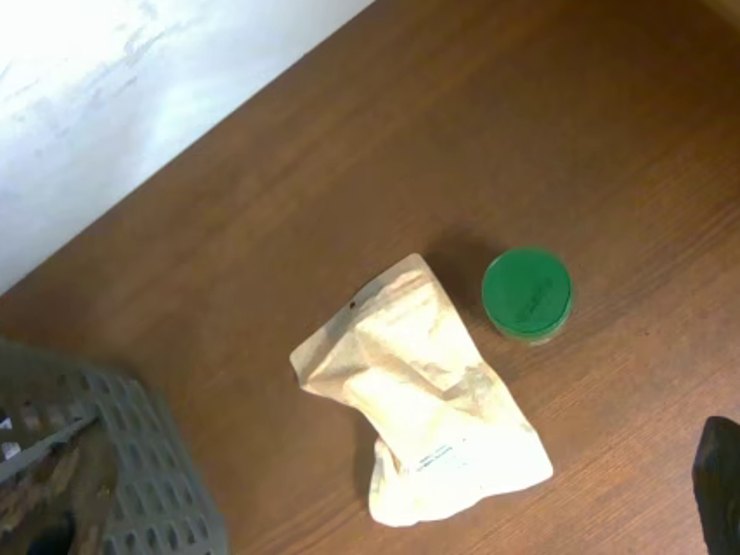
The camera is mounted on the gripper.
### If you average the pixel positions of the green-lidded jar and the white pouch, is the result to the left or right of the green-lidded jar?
Left

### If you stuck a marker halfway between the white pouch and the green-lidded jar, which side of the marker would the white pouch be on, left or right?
Left

